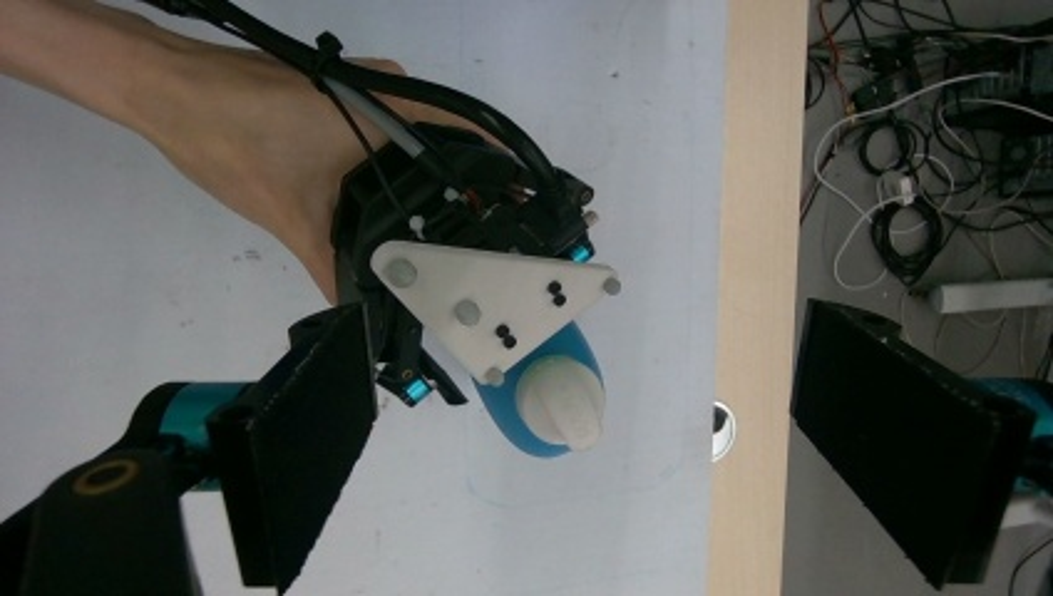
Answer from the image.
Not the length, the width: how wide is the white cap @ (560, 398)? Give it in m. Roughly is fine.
I'd put it at 0.03 meters.

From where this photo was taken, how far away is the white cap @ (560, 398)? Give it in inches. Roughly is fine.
The white cap @ (560, 398) sits about 8 inches away.

